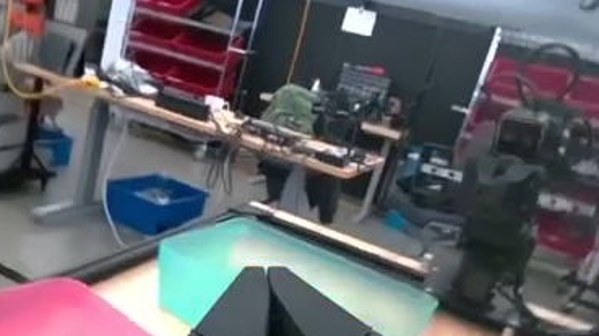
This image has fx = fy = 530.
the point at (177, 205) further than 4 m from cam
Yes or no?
No.

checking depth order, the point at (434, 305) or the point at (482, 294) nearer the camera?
The point at (434, 305).

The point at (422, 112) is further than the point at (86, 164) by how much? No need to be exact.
1.4 m.

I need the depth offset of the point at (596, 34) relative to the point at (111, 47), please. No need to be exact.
-0.9 m.

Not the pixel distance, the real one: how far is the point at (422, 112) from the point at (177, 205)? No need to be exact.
2.3 m.

